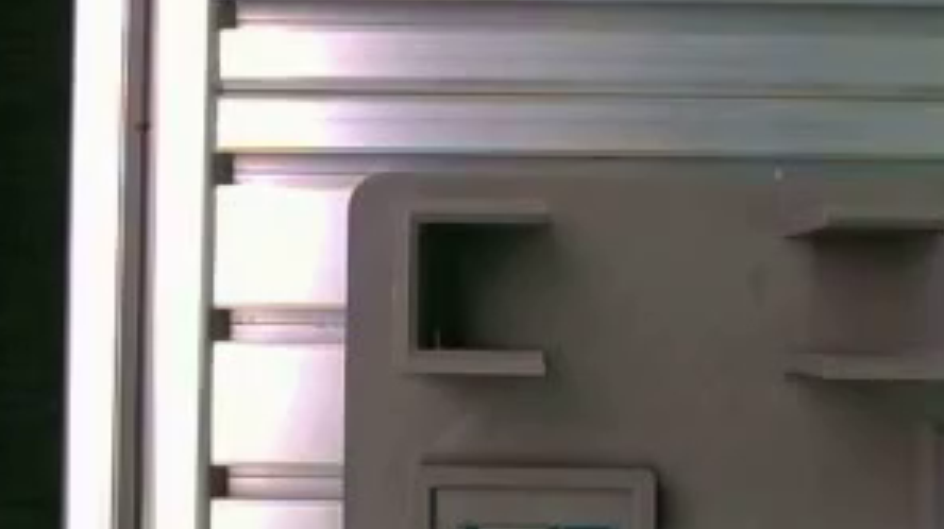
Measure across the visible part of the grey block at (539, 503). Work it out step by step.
Actual size ≈ 5.4 cm
Endpoints: (428, 502), (654, 506)
Size in pixels = √((654 - 428)² + (506 - 502)²) = 226 px
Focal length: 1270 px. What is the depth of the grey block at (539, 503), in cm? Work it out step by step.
Depth = focal length × actual size / size in pixels = 1270 × 5.4 / 226 = 30.3 cm
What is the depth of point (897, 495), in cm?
31.0
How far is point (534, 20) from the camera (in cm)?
32.3
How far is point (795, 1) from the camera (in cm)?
32.2
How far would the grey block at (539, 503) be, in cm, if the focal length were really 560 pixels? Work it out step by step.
Depth = focal length × actual size / size in pixels = 560 × 5.4 / 226 = 13.4 cm
